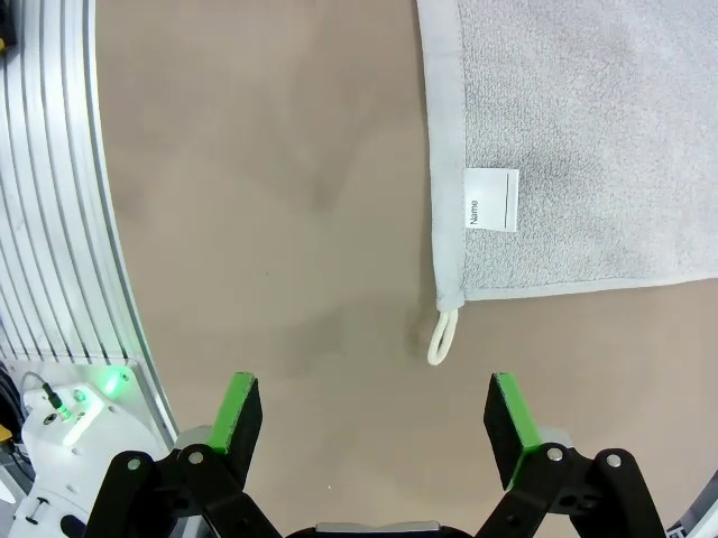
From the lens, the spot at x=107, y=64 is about 0.160 m away.
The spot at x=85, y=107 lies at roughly 0.292 m from the camera.
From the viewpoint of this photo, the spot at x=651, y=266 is 0.211 m away.
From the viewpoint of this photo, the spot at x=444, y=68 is 0.169 m away.
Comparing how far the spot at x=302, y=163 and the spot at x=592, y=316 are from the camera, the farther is the spot at x=592, y=316.
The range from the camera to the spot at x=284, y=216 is 0.198 m.
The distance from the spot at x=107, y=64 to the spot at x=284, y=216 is 0.128 m.
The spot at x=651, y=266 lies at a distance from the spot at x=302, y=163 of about 0.217 m.
